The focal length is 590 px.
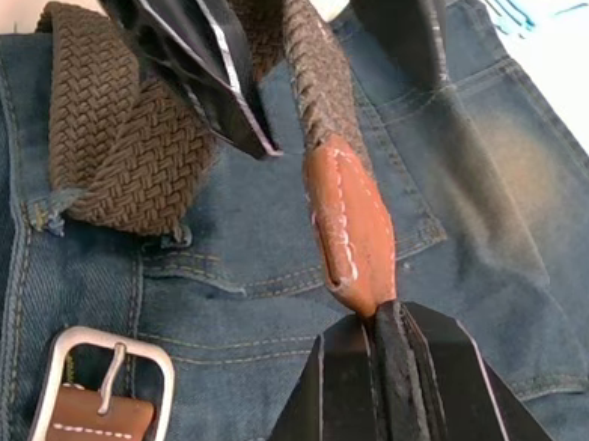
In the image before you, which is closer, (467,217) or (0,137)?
(0,137)

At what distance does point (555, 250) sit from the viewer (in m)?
0.37

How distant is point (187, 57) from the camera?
0.432 feet

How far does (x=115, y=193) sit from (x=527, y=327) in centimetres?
22.1

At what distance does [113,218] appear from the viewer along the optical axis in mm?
202

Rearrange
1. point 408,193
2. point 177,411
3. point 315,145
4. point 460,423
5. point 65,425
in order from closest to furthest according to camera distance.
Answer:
point 460,423
point 315,145
point 65,425
point 177,411
point 408,193

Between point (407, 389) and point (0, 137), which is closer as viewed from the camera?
point (407, 389)

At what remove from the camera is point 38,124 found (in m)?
0.24

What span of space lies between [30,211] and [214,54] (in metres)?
0.11

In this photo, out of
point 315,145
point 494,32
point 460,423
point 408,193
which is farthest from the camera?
point 494,32

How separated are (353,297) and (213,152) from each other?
0.12 m

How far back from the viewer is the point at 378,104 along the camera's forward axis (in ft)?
1.21

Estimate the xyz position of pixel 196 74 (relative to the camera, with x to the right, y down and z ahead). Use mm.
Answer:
(-21, -32, 134)

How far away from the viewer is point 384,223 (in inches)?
4.05

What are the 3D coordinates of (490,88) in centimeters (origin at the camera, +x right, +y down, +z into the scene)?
(14.5, -9.8, 43.5)

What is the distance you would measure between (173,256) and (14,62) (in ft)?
0.34

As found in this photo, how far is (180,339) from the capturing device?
0.23m

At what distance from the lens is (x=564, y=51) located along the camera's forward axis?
0.52 meters

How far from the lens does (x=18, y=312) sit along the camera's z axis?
0.19 m

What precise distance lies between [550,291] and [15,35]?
306 mm

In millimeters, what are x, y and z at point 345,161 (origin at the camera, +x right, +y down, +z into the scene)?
(9, -10, 105)

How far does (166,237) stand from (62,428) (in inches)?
3.24

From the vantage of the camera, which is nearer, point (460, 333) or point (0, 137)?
point (460, 333)
